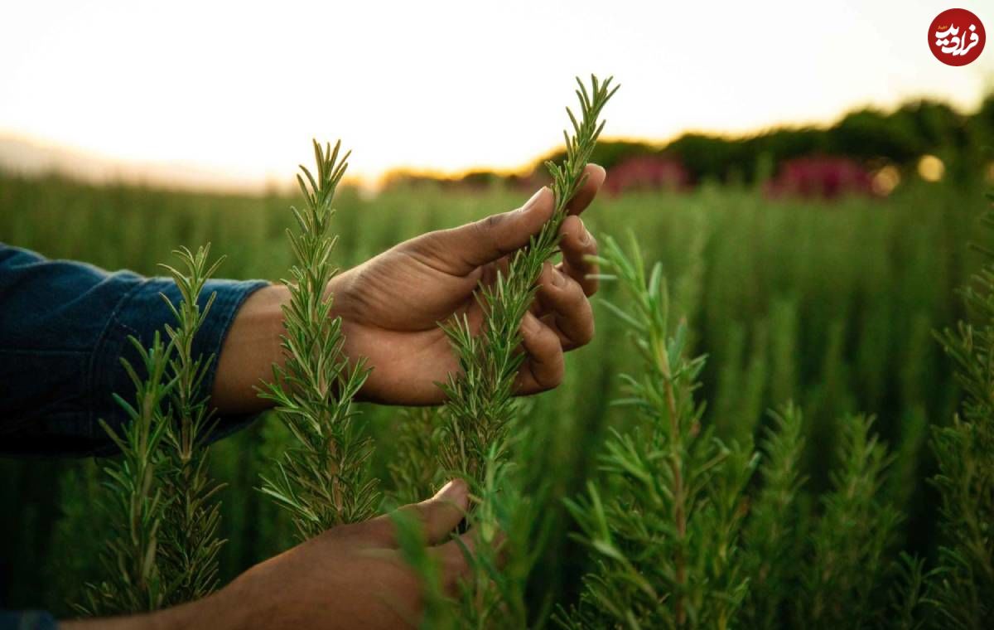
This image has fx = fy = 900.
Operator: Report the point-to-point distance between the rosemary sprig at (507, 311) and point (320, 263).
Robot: 86 mm.
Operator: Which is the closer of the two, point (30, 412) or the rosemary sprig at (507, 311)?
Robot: The rosemary sprig at (507, 311).
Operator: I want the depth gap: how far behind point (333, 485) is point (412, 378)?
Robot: 149 mm.
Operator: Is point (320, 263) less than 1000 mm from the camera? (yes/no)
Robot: Yes.
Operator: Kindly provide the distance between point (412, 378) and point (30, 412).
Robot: 240 mm.
